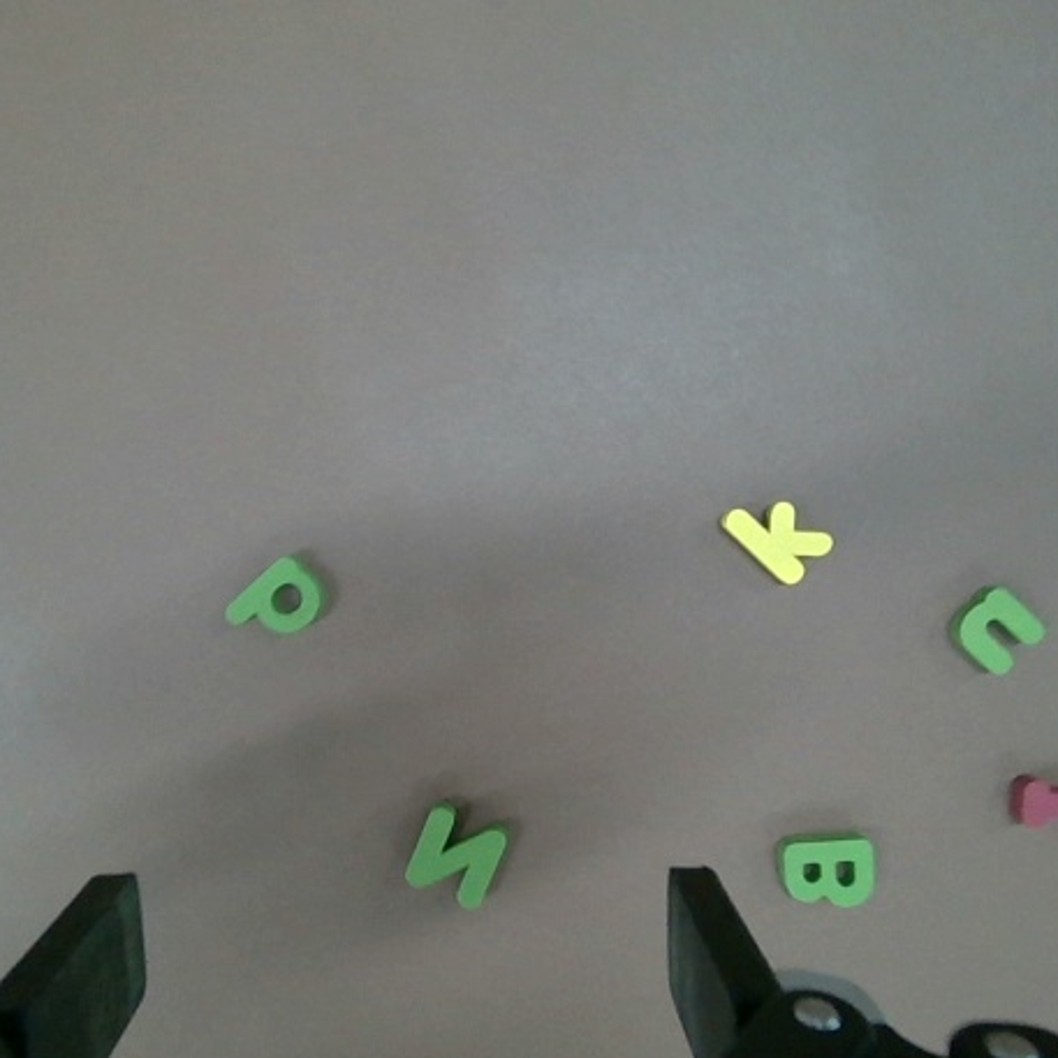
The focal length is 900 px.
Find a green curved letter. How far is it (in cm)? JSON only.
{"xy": [973, 630], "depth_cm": 30.6}
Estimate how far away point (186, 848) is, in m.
0.34
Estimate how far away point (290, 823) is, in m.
0.33
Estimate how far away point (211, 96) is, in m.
0.31
